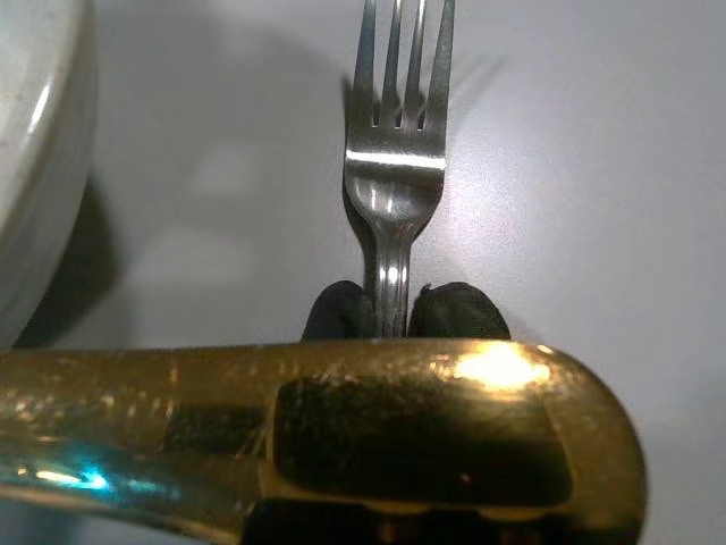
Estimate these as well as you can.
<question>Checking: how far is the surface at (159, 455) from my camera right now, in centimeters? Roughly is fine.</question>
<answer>6 cm</answer>
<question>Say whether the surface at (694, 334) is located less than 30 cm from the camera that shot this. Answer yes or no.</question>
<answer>yes</answer>
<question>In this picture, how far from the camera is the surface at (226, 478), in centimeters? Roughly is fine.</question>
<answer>6 cm</answer>
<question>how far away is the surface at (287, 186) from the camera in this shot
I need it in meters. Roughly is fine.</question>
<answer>0.12 m</answer>
